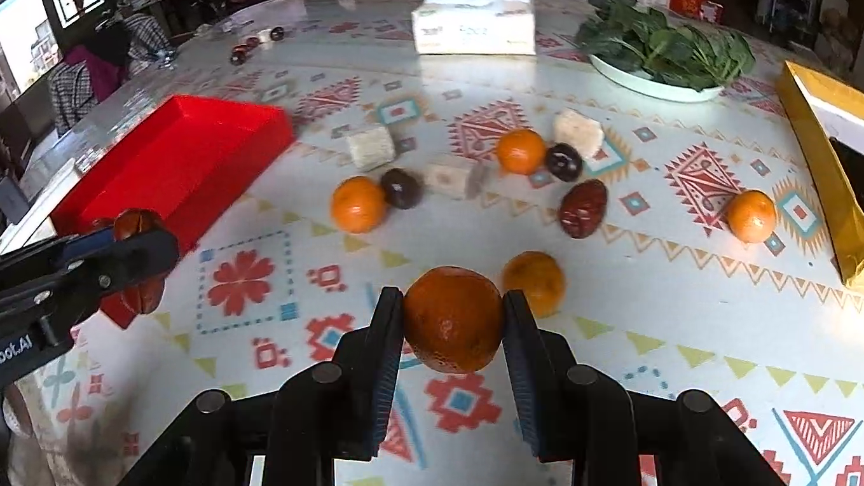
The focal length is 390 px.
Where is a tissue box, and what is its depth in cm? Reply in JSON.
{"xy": [502, 27], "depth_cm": 40.5}
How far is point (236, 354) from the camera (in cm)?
19.5
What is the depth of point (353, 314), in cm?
21.2
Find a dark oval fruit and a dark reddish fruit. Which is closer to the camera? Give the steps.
Dark oval fruit: pixel (583, 208), depth ≈ 22.1 cm
Dark reddish fruit: pixel (403, 191), depth ≈ 25.4 cm
Depths: 22.1 < 25.4
Closer: dark oval fruit
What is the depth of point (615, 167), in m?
0.278
